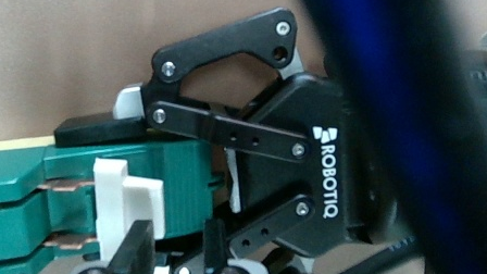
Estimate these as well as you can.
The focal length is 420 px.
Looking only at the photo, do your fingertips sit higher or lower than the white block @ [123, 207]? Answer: lower
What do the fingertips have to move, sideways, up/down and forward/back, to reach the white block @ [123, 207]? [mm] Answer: left: 20 mm, up: 16 mm and forward: 1 mm
